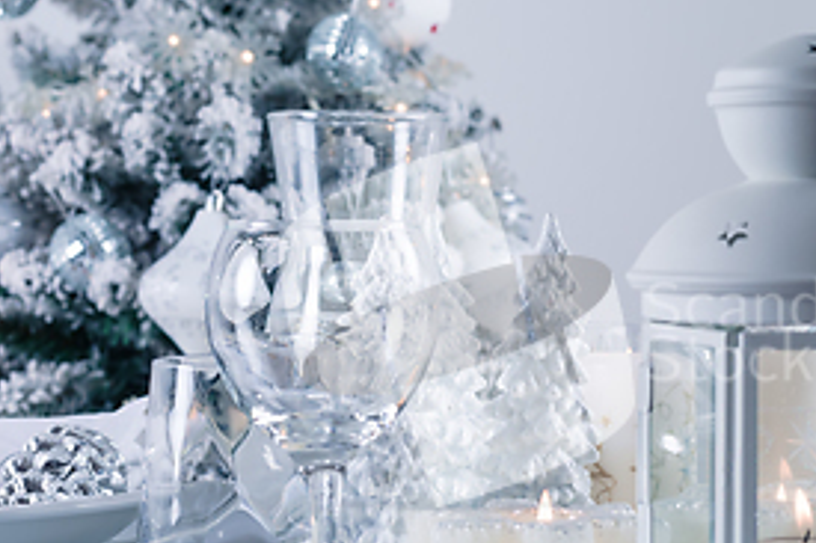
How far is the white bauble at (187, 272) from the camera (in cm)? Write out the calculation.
Edges: (213, 193), (189, 354)
Physical span ~ 14.2 cm
Span in the image = sqrt((213 - 189)**2 + (354 - 193)**2) = 163 px
Focal length ~ 1380 px
Distance = focal length * physical span / span in the image = 1380 * 14.2 / 163 = 120.2 cm
